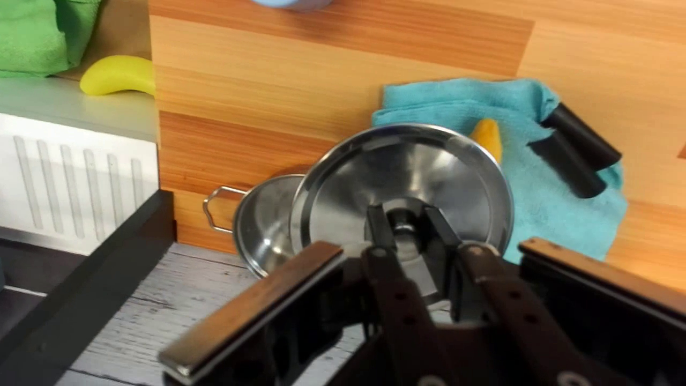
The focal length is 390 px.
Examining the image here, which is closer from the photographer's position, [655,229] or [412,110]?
[412,110]

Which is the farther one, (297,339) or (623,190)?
(623,190)

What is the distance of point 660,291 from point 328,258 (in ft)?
0.29

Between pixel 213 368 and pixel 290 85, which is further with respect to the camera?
pixel 290 85

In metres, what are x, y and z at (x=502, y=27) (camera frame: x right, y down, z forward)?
(0.090, -0.093, 0.220)

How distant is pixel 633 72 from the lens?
22.1 centimetres

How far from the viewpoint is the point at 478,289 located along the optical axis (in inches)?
4.12

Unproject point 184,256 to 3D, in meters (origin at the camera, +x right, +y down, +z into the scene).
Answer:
(-0.124, 0.050, 0.308)

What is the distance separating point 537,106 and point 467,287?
15.2cm

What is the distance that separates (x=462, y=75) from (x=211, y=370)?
21.1cm

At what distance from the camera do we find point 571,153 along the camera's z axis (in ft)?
0.73

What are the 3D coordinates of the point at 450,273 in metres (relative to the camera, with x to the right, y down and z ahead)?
(0.038, 0.028, 0.136)

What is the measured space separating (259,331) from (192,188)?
0.739ft

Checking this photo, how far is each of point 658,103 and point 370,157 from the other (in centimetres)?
18.1

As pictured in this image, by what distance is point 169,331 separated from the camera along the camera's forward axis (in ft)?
0.82

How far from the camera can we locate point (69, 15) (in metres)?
0.32

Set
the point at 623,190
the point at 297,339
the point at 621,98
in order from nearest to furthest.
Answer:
the point at 297,339 < the point at 621,98 < the point at 623,190

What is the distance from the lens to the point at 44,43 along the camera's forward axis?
302 millimetres

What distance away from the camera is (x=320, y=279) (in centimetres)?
11.4

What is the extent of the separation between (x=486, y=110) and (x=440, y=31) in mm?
52

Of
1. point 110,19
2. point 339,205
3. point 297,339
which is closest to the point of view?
point 297,339

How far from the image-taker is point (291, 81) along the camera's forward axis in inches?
9.79

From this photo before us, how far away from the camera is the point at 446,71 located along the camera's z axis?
0.23 m
